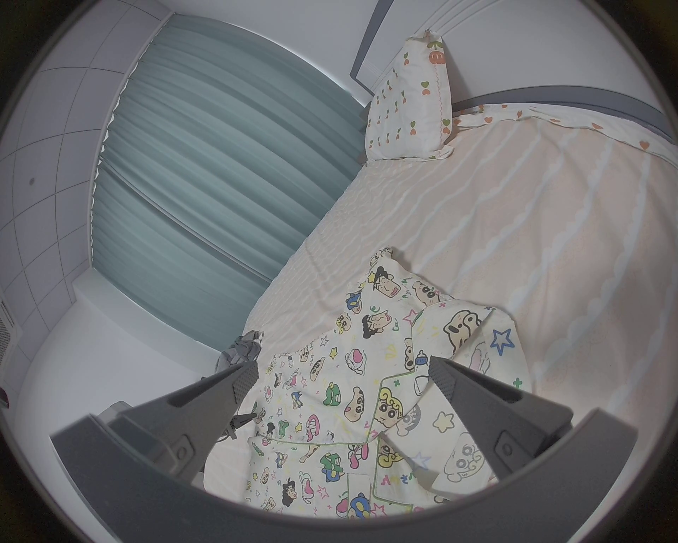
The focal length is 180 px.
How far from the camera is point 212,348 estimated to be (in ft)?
7.246

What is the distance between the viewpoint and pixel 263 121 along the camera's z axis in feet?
3.457

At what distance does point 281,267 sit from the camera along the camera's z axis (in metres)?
1.694

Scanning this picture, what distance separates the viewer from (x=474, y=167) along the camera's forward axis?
11.40 inches

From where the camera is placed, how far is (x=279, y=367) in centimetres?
48.2

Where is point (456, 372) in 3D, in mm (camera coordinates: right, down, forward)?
(50, 42, 63)

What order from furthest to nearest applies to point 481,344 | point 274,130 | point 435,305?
point 274,130, point 435,305, point 481,344

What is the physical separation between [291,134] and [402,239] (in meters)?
1.319

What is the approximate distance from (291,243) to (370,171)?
0.979 m

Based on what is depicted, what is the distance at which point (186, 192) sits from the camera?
120.8 cm

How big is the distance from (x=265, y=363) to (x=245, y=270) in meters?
1.255

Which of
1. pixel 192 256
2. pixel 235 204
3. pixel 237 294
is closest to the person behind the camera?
pixel 235 204

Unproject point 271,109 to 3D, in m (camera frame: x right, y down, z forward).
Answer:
(-0.496, -1.200, 1.017)

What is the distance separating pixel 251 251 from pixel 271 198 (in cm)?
51.9

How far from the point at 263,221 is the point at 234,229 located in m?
0.280

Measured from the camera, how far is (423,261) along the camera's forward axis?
0.287 metres

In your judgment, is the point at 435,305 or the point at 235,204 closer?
the point at 435,305

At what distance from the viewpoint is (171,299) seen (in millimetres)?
1725

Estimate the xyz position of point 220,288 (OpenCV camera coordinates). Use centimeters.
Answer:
(-125.3, 17.9, 172.7)

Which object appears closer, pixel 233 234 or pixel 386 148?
pixel 386 148

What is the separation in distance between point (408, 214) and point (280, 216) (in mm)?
1277

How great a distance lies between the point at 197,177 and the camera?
1.168 meters

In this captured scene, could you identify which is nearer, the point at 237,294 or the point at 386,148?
the point at 386,148
